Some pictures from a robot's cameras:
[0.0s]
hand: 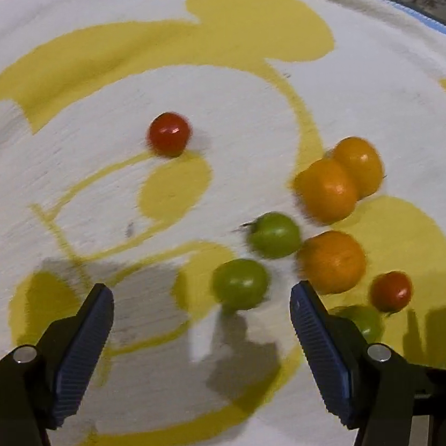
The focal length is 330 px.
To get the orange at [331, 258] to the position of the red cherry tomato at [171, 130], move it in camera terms 9.5cm to the left, 7.9cm up and 3.0cm forward.
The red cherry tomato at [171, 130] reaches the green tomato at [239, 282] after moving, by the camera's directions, 4.0cm to the right, 9.0cm down and 3.3cm back.
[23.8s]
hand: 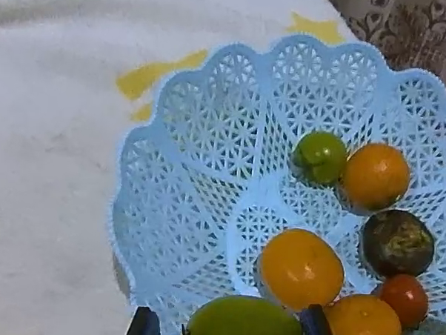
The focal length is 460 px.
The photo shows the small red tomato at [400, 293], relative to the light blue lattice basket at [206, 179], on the right.
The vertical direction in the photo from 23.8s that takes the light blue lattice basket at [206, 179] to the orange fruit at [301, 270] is down.
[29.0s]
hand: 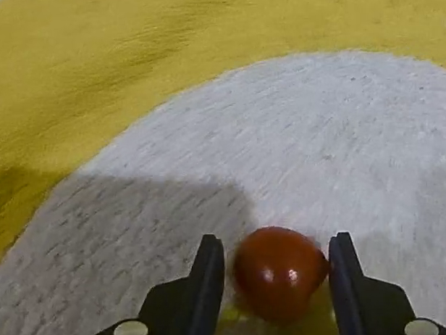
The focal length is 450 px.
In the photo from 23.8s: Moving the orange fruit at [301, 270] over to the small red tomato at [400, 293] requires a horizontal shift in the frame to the right.
